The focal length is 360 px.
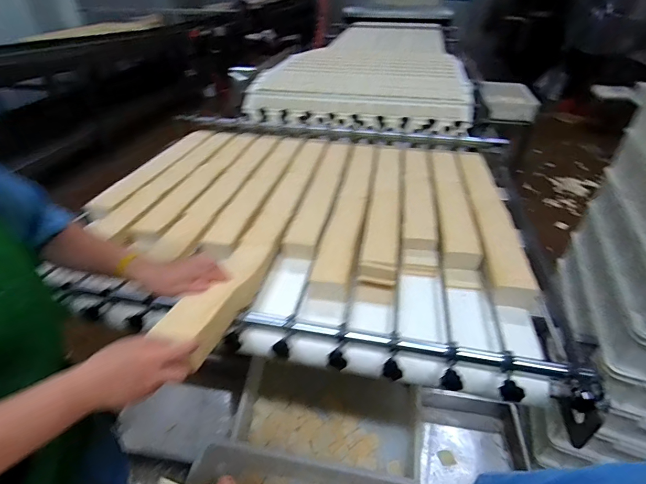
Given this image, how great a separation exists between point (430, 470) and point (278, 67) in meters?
2.085

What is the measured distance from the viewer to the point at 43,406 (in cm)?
40.4

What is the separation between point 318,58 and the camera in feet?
7.196

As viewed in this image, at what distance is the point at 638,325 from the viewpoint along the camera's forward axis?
0.877m

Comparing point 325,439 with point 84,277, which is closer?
point 84,277

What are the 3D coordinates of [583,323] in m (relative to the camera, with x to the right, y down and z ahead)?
(0.814, 0.254, 1.125)

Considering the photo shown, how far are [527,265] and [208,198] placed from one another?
0.806m

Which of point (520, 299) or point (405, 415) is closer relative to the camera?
point (520, 299)

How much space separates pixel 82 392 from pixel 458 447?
4.574ft

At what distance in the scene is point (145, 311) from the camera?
0.696m

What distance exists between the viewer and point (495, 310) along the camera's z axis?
0.695 meters

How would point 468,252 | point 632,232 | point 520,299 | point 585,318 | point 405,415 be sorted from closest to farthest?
point 520,299 < point 468,252 < point 632,232 < point 585,318 < point 405,415

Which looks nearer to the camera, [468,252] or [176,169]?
[468,252]

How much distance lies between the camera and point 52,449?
24.13 inches

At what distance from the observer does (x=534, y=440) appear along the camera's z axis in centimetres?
129.1

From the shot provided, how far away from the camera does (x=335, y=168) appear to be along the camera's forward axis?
1094 millimetres

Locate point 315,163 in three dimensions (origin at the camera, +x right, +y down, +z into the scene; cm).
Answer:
(-2.4, -24.5, 111.8)

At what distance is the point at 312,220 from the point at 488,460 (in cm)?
121.4

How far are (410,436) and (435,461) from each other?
155 millimetres

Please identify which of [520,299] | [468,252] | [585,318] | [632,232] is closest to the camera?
[520,299]

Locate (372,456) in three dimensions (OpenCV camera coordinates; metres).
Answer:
(0.178, 0.781, 1.310)

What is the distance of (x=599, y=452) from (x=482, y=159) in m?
0.992

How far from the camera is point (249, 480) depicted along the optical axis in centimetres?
111.3
